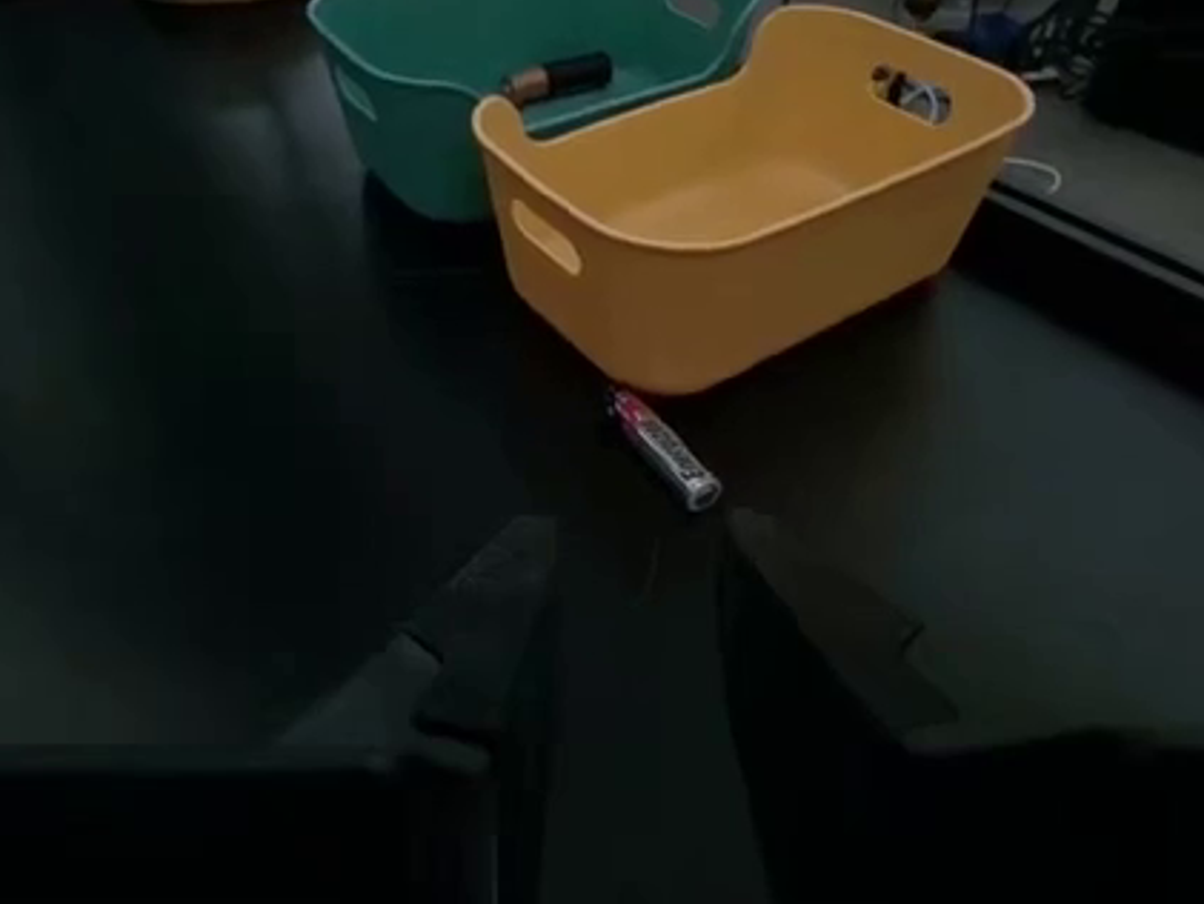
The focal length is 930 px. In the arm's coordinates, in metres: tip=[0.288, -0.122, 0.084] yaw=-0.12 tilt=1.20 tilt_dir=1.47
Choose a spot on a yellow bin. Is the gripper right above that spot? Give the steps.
Yellow bin: pixel (756, 175)
Spot straight below the gripper: (608, 874)
Offset right in the picture: about 0.069 m
Offset up in the picture: about 0.248 m
Picture right, in the arm's axes = (cos(yaw), sin(yaw)) = (cos(-0.12), sin(-0.12)) = (0.993, -0.120)
Picture up, in the arm's axes = (-sin(yaw), cos(yaw)) = (0.120, 0.993)
Move = offset right * picture right + offset up * picture up = 0.069 * (0.993, -0.120) + 0.248 * (0.120, 0.993) = (0.098, 0.238) m
Target = tip + move = (0.288, -0.122) + (0.098, 0.238) = (0.386, 0.116) m
Distance to move = sqrt(0.098^2 + 0.238^2) = 0.257 m
Lined up (within 0.02 m)? 0.257 >= 0.02, so no
